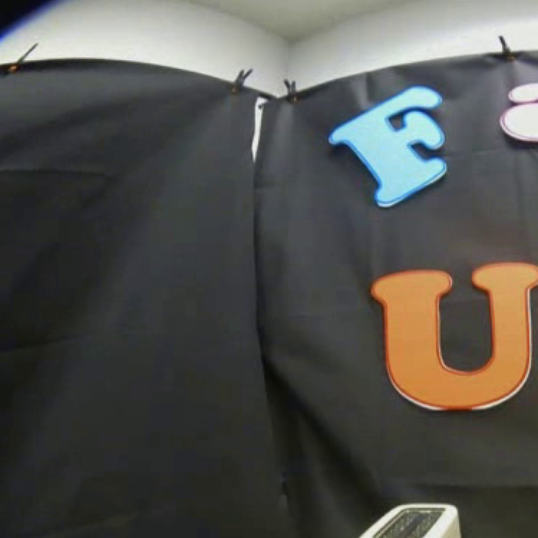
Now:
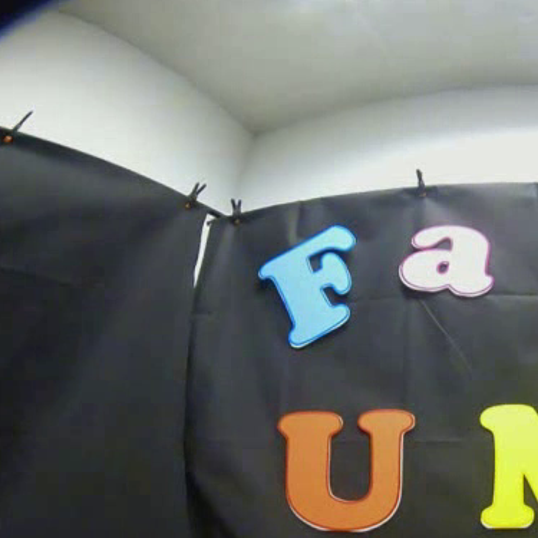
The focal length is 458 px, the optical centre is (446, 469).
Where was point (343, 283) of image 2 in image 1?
[434, 138]
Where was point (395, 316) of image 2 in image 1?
[502, 167]
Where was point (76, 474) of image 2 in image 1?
[125, 373]
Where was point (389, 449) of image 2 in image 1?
[513, 308]
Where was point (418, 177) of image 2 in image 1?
[501, 43]
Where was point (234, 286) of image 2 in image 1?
[300, 157]
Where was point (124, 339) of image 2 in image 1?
[173, 217]
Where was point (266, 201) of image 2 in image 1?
[325, 78]
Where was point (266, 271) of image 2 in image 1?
[337, 136]
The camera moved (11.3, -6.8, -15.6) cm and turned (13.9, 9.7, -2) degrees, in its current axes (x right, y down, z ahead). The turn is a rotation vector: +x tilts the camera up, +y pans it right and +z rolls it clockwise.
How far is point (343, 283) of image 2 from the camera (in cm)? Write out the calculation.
Match in image 1: (434, 138)
Lens distortion: too large to triangulate
Depth ≈ 100.7 cm
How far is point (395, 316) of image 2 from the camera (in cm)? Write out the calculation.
Match in image 1: (502, 167)
Lens distortion: too large to triangulate
Depth ≈ 99.4 cm
